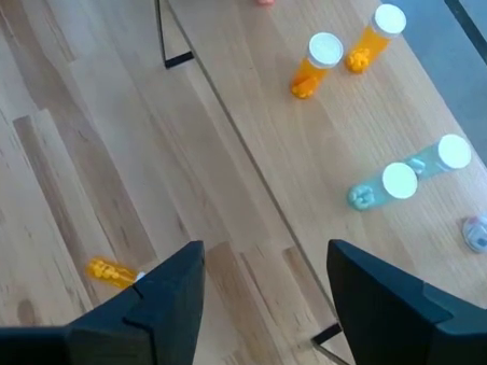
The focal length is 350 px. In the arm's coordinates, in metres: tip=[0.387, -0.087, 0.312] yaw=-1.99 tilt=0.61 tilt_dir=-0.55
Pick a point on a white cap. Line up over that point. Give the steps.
White cap: at (400, 181)
Spot straight below the gripper: (222, 273)
Offset right in the picture ≈ 0.112 m
Offset up in the picture ≈ 0.060 m
Picture right, in the arm's axes = (cos(yaw), sin(yaw)) = (cos(-1.99), sin(-1.99)) = (-0.407, -0.913)
Picture up, in the arm's axes = (-sin(yaw), cos(yaw)) = (0.913, -0.407)
Move = offset right × picture right + offset up × picture up = 0.112 × (-0.407, -0.913) + 0.060 × (0.913, -0.407) = (0.009, -0.127) m
Target = tip + move = (0.387, -0.087) + (0.009, -0.127) = (0.396, -0.214) m
Distance to move = √(0.009² + (-0.127)²) = 0.127 m
Lined up before the move (within 0.02 m)? 0.127 ≥ 0.02, so no
